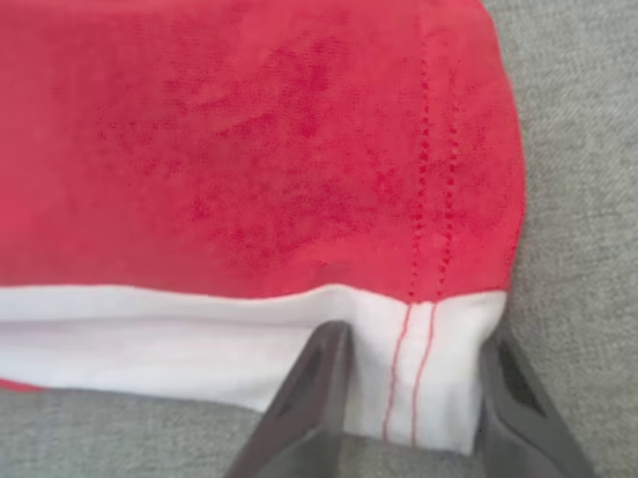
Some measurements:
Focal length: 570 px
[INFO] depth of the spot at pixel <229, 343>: 118 millimeters.
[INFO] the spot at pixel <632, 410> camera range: 83 millimeters.
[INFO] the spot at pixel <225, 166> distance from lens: 116 millimeters.
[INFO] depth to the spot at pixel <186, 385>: 119 millimeters.
